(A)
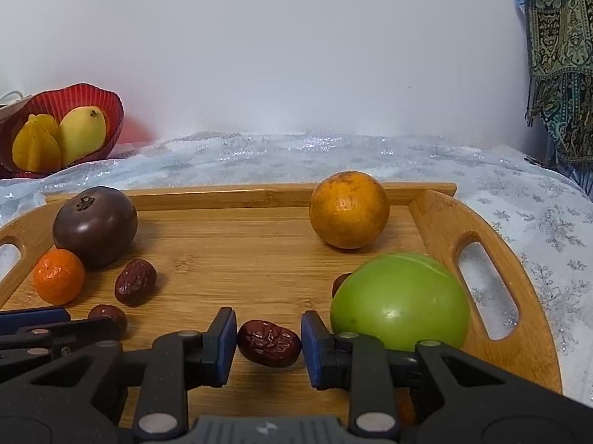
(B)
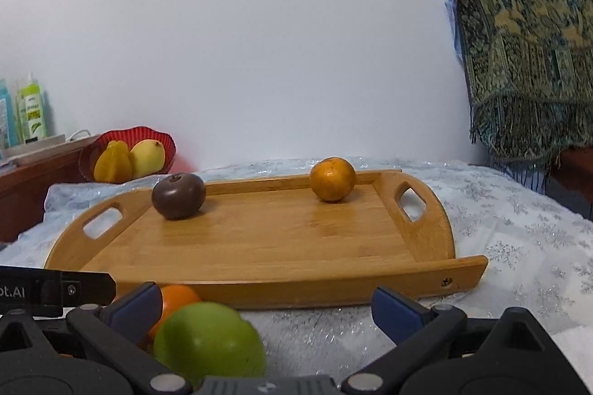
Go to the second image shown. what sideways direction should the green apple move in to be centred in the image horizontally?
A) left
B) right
B
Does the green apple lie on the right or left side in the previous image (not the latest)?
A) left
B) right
B
